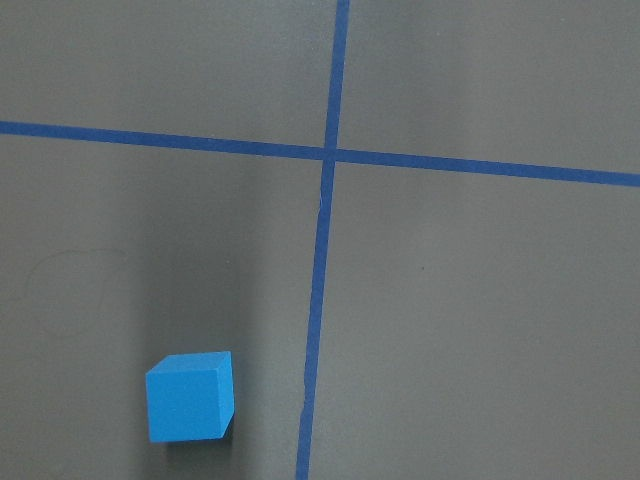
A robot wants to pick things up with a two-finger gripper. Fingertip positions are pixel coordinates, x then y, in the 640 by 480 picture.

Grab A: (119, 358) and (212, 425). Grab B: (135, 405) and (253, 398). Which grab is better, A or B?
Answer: B

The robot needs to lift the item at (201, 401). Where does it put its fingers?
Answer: [[144, 405], [245, 387]]

